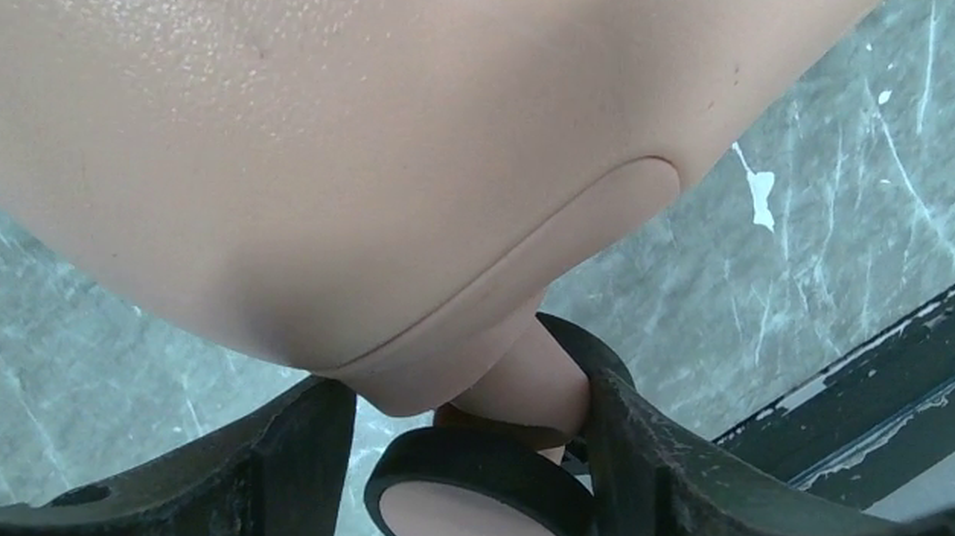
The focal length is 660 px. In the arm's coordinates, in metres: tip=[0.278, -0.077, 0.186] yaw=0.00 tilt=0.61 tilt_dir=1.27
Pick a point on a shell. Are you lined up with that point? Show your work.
Shell: at (308, 128)
Spot straight below the gripper: (466, 374)
Gap right in the image ≈ -0.027 m
Gap up in the image ≈ 0.057 m
Image right, in the arm's axes = (cos(yaw), sin(yaw)) = (cos(0.00), sin(0.00)) = (1.000, 0.000)
Image up, in the arm's axes = (-sin(yaw), cos(yaw)) = (0.000, 1.000)
Move = gap right × image right + gap up × image up = -0.027 × (1.000, 0.000) + 0.057 × (0.000, 1.000) = (-0.027, 0.057) m
New position = tip + move = (0.278, -0.077) + (-0.027, 0.057) = (0.251, -0.020) m
Length of the move = √((-0.027)² + 0.057²) = 0.063 m
Lined up (within 0.02 m)? 0.063 ≥ 0.02, so no
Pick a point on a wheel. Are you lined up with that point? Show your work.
Wheel: at (482, 513)
Spot straight below the gripper: (466, 374)
Gap right in the image ≈ 0.000 m
Gap up in the image ≈ -0.025 m
Image right, in the arm's axes = (cos(yaw), sin(yaw)) = (cos(0.00), sin(0.00)) = (1.000, 0.000)
Image up, in the arm's axes = (-sin(yaw), cos(yaw)) = (0.000, 1.000)
Move = gap right × image right + gap up × image up = 0.000 × (1.000, 0.000) + (-0.025) × (0.000, 1.000) = (0.000, -0.025) m
New position = tip + move = (0.278, -0.077) + (0.000, -0.025) = (0.278, -0.102) m
Length of the move = √(0.000² + (-0.025)²) = 0.025 m
Lined up (within 0.02 m)? 0.025 ≥ 0.02, so no
